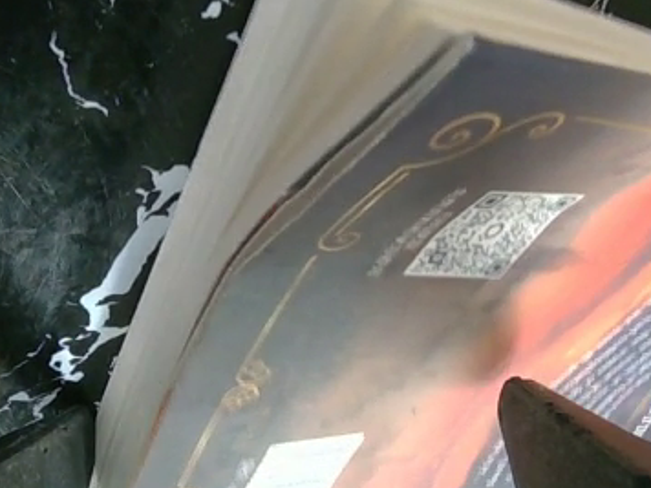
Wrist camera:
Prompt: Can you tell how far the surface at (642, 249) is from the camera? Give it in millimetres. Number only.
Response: 139

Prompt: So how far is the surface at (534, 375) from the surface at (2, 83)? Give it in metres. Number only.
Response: 0.125

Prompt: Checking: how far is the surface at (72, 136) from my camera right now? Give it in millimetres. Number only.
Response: 95

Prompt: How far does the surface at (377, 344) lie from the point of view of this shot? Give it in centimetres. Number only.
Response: 12.7

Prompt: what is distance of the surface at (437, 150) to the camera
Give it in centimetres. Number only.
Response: 9.7

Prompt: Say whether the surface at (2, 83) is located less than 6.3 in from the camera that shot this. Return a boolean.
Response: true

